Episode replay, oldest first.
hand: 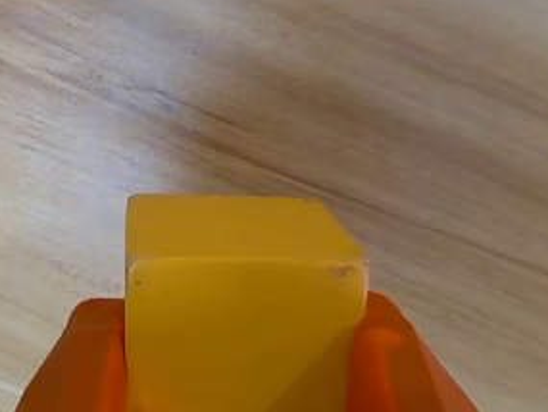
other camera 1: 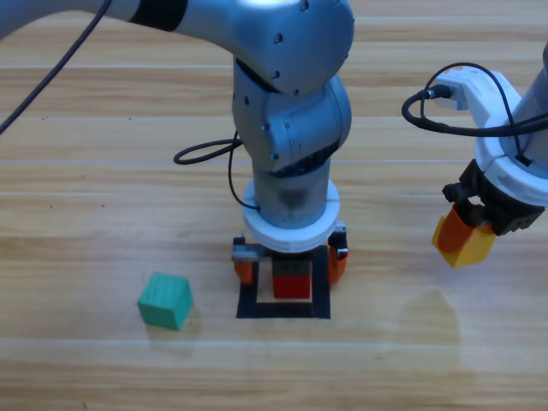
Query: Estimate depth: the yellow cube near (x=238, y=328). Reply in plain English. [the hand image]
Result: Looks like 0.12 metres.
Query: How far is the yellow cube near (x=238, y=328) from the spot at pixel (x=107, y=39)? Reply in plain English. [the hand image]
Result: ~0.10 metres
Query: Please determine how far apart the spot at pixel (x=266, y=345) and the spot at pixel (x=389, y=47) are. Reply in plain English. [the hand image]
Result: I get 0.10 metres.
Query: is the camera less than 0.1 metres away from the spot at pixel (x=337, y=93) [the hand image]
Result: no
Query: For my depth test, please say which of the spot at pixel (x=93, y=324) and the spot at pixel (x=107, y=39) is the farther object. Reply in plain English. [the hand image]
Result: Probably the spot at pixel (x=107, y=39).
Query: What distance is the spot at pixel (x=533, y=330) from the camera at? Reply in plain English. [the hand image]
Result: I'd say 0.22 metres.
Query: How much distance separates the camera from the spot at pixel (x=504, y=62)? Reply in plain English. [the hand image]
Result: 0.20 metres, roughly.
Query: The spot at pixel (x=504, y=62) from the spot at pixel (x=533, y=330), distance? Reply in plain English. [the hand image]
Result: About 0.08 metres apart.
